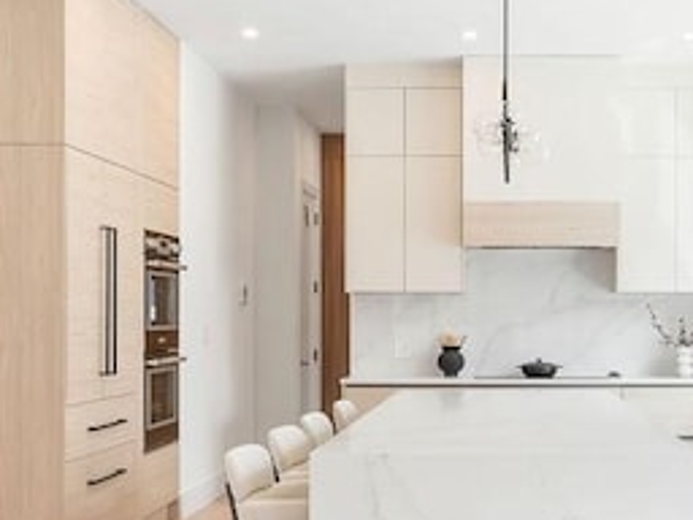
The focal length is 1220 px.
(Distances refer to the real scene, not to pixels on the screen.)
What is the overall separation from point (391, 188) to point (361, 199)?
0.64 feet

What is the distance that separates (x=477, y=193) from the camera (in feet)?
24.0

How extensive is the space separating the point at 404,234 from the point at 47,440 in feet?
9.62

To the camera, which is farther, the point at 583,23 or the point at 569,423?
the point at 583,23

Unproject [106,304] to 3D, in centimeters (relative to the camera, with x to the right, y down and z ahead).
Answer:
(-109, 21, 585)

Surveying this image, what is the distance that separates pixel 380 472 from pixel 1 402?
8.27ft

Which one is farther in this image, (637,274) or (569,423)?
(637,274)

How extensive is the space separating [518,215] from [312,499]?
13.7ft

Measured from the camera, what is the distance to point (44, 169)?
538 centimetres

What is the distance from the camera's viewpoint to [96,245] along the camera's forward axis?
18.8 feet

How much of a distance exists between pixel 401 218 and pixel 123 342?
2.16 meters

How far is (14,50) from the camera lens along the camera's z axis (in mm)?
5420

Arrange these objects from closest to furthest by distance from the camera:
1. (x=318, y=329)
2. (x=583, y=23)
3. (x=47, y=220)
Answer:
(x=47, y=220) < (x=583, y=23) < (x=318, y=329)

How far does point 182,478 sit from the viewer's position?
7.14 meters

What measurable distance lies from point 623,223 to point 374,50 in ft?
5.95

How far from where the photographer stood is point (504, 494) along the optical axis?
325cm

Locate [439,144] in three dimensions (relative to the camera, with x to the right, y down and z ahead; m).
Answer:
(0.58, -0.71, 7.56)

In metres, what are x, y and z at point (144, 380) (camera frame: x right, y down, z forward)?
(-1.01, 0.62, 6.39)

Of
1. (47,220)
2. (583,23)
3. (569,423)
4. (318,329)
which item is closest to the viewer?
(569,423)

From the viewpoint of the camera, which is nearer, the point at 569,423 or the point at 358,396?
the point at 569,423

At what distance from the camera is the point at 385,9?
629 centimetres

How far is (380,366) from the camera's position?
7.94m

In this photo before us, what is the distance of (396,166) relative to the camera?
7.59 meters
